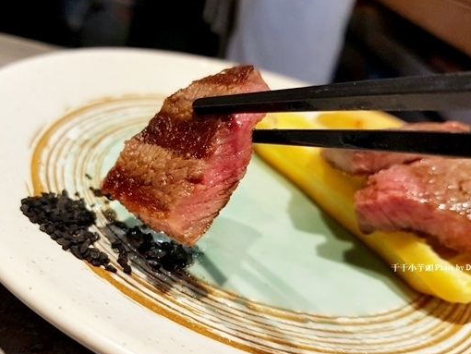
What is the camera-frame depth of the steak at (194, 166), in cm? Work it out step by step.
Opposite edges: (253, 66), (141, 221)
True span parallel to the image plane ≈ 7.2 cm
Span in the image = sqrt((253 - 141)^2 + (221 - 66)^2) = 191 px
Focal length ≈ 450 px
Depth = focal length * true span / span in the image = 450 * 7.2 / 191 = 17.0 cm
